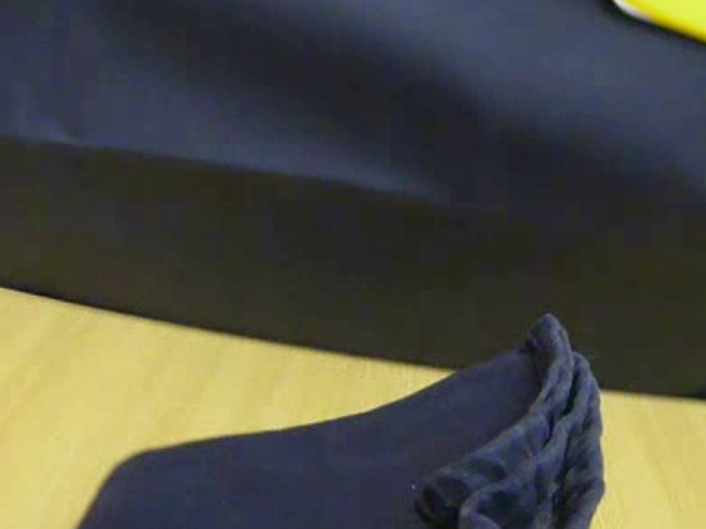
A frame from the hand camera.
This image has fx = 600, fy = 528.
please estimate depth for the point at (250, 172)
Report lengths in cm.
38.6
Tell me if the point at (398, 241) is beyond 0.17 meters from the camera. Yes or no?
yes
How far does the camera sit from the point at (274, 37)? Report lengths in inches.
13.4
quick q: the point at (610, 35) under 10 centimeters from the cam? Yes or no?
no
